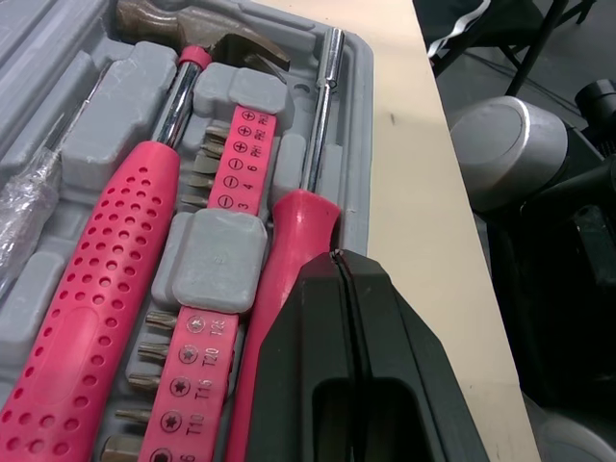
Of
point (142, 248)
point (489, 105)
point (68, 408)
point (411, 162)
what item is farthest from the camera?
point (489, 105)

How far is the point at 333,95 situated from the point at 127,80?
0.262 ft

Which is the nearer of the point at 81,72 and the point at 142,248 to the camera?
the point at 142,248

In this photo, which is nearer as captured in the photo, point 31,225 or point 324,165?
point 31,225

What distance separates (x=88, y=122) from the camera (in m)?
0.12

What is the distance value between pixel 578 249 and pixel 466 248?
0.351ft

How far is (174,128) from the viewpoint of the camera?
0.13 metres

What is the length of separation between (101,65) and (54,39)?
0.055 feet

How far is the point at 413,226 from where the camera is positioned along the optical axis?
0.476 ft

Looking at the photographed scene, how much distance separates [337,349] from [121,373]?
0.07 meters

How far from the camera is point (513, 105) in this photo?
0.28 meters

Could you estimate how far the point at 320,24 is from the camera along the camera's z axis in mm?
171

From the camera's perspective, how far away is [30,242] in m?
0.10

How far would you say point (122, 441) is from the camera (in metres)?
0.09

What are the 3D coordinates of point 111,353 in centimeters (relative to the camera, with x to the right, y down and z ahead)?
(-4.8, 3.0, 9.4)

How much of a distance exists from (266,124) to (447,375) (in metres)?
0.11

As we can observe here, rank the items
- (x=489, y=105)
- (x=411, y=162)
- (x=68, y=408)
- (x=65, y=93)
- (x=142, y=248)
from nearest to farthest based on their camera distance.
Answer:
1. (x=68, y=408)
2. (x=142, y=248)
3. (x=65, y=93)
4. (x=411, y=162)
5. (x=489, y=105)

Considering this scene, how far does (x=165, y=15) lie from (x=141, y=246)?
10.7 cm

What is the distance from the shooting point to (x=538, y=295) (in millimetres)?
237

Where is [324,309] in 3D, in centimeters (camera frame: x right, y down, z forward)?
(0.3, 1.4, 6.8)

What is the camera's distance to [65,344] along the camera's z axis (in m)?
0.09

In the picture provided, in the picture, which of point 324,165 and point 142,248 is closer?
point 142,248

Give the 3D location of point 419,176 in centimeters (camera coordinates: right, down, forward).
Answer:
(4.7, -2.3, 15.9)
